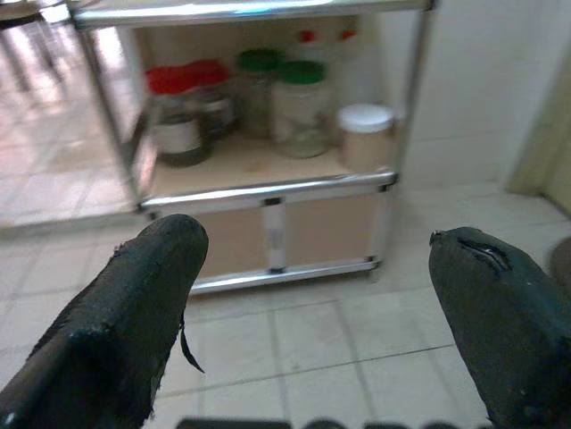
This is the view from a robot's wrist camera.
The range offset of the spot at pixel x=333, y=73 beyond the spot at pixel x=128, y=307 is 78.4 cm.
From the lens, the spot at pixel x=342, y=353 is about 89.1 cm away.
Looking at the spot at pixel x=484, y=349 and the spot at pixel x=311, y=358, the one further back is the spot at pixel x=311, y=358.
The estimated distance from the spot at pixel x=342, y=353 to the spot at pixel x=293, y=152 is 51.0 cm.
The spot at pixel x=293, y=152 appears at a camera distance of 89.0 cm.
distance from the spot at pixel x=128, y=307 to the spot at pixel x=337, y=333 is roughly 92.8 cm
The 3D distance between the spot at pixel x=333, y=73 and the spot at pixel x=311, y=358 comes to 68.6 cm.
